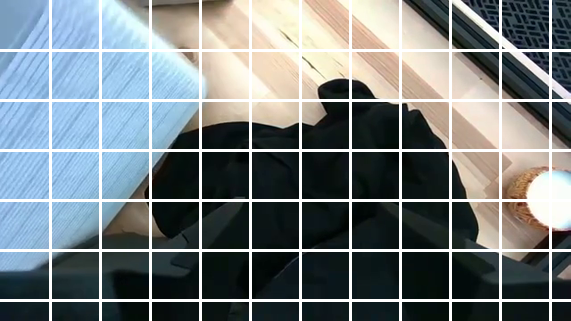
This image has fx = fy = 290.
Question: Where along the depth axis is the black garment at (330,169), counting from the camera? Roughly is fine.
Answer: 23cm

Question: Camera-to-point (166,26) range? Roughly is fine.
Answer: 37cm

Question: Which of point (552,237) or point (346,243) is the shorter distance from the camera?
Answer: point (346,243)

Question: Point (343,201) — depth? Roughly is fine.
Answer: 22cm

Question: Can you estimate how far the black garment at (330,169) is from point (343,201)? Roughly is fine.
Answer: 3cm

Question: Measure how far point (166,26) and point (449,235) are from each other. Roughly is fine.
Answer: 40cm

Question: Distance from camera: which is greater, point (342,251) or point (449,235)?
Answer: point (342,251)

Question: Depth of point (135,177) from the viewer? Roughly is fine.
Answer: 32cm

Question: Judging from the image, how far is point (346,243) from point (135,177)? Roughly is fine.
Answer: 24cm

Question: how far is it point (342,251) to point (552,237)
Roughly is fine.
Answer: 25cm

